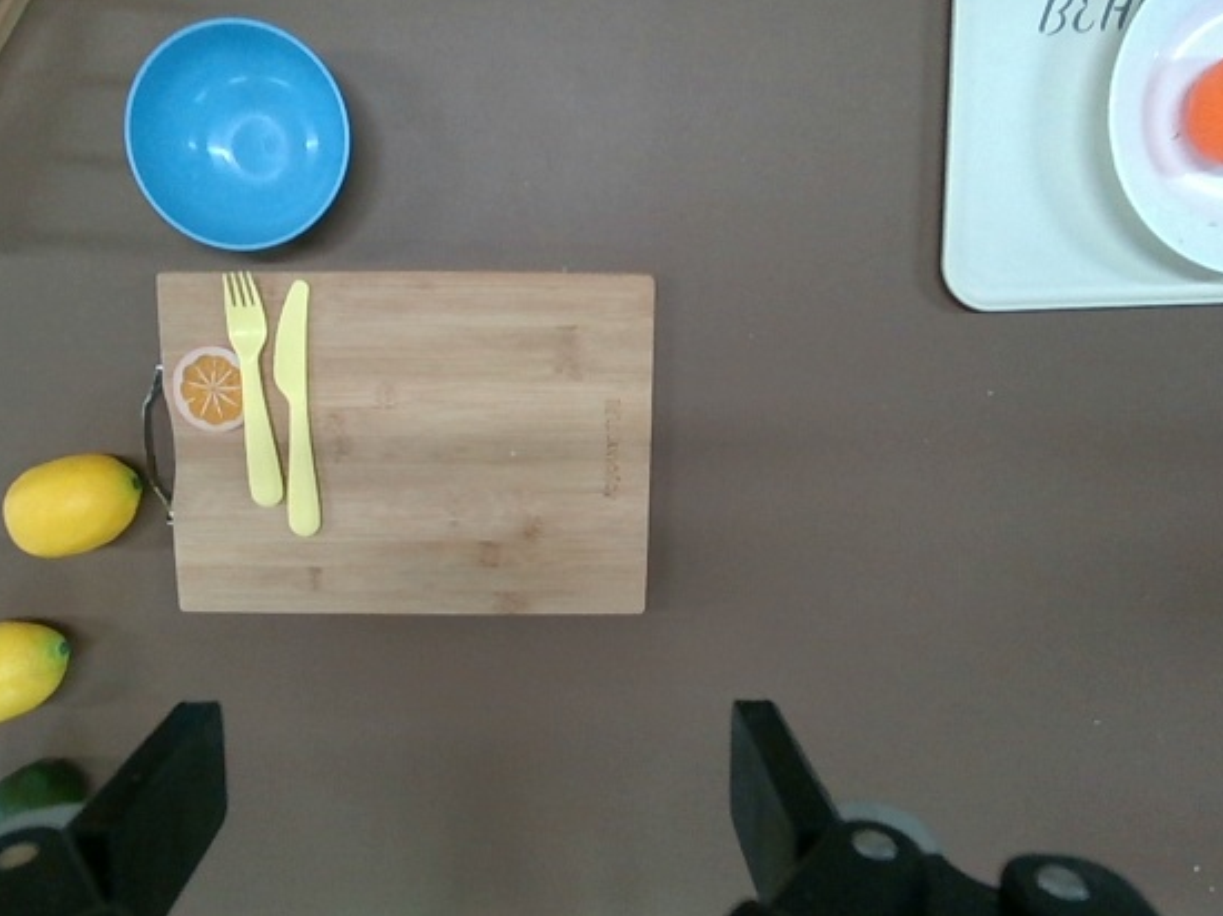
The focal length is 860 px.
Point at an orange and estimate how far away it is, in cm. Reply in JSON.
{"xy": [207, 374], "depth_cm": 57.6}
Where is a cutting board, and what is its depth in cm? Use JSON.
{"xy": [479, 401], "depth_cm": 58.2}
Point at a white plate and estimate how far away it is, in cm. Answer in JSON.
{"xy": [1181, 30], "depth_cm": 56.0}
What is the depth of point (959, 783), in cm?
64.7
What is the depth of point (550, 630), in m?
0.624
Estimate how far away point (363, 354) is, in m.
0.576
